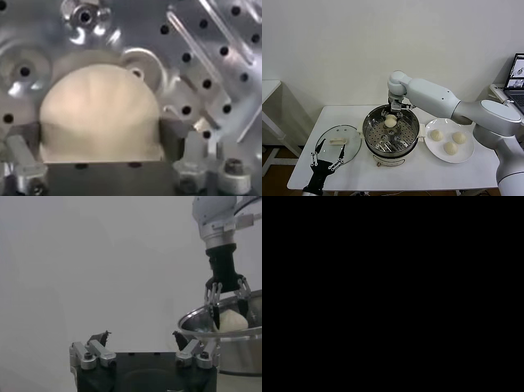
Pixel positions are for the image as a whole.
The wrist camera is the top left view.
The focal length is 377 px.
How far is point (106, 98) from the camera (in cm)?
22.8
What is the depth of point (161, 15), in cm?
24.3
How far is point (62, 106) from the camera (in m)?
0.230
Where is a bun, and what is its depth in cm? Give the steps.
Pixel: (100, 111)
Edges: (40, 113), (159, 113)
Apparent size = 159 - 40 = 119 px
True size: about 7.4 cm
Depth = focal length * true size / apparent size = 377 * 7.4 / 119 = 23.4 cm
